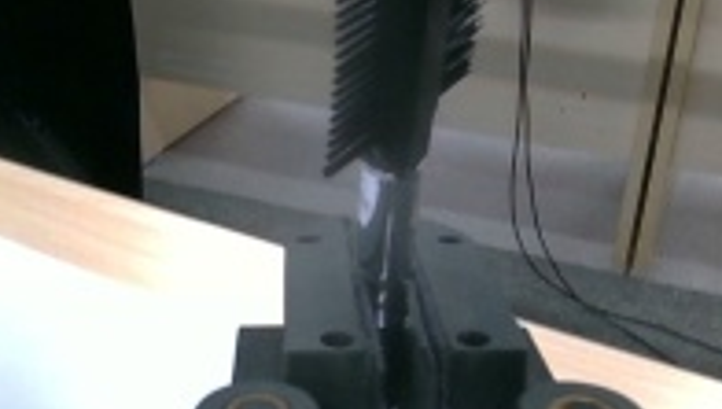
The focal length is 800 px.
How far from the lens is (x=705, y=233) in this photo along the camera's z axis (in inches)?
64.00

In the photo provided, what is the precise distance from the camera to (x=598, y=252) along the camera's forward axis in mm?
1608

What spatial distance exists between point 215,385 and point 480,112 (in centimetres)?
120.5

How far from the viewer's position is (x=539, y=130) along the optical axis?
1.492 metres

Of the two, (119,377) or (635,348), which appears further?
(635,348)

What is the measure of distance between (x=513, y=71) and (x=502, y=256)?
15.98 inches

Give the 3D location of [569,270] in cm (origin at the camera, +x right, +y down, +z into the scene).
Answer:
(41.2, 13.4, 162.9)

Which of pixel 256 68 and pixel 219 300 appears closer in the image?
pixel 219 300

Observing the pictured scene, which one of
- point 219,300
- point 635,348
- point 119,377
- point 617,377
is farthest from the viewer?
point 635,348

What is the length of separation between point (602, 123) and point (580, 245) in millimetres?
283

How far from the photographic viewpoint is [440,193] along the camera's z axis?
5.479 feet

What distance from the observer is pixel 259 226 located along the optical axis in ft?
5.805

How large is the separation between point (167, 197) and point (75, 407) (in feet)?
5.155

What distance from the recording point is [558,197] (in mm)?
1582

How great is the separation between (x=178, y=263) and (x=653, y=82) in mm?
1084

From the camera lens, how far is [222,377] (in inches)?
14.99

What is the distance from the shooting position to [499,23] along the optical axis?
55.93 inches

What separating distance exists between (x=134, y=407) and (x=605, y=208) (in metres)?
1.325

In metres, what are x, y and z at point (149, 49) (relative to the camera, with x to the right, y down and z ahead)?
(-0.478, -0.347, 1.785)

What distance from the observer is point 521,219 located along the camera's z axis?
1618mm

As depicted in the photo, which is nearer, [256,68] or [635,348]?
[635,348]

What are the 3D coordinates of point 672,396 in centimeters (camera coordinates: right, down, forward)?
(15.2, 9.4, 40.0)

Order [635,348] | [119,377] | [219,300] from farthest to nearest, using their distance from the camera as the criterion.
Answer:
[635,348]
[219,300]
[119,377]
